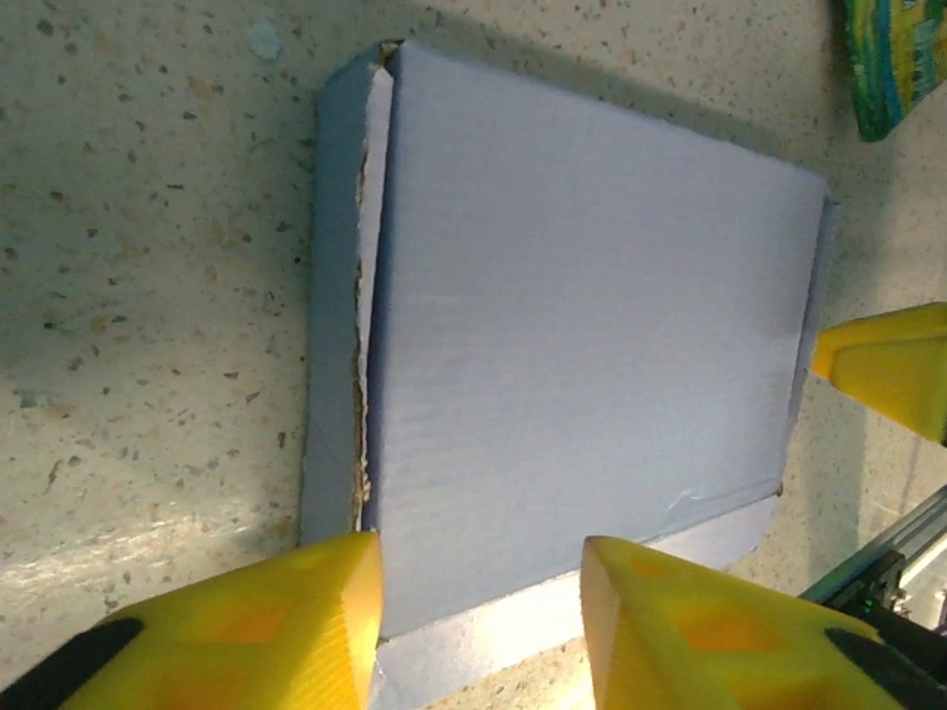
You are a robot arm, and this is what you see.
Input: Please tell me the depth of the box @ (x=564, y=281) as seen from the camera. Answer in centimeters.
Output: 14.8cm
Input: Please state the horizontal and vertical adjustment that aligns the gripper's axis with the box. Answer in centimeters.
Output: right by 2.1cm, then up by 2.2cm
